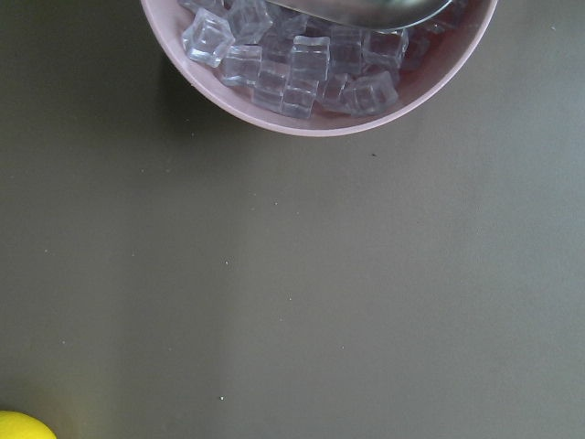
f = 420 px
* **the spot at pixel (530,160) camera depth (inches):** 13.1
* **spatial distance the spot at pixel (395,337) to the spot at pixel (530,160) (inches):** 7.0
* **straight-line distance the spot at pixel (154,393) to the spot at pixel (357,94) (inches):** 11.4
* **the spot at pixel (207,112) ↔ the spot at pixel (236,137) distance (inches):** 1.1
